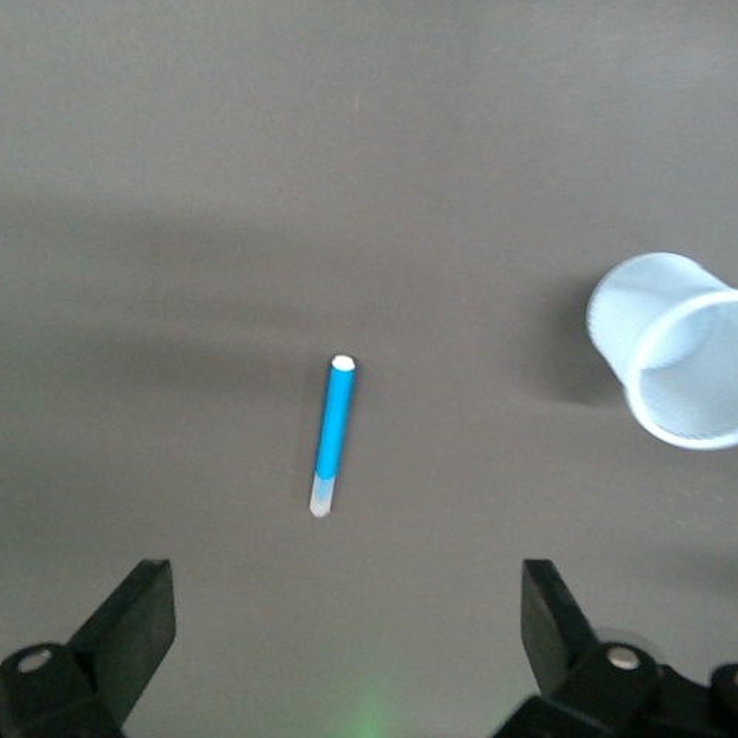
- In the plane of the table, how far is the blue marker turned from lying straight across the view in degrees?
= 80
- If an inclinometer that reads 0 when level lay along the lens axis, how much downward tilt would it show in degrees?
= 66
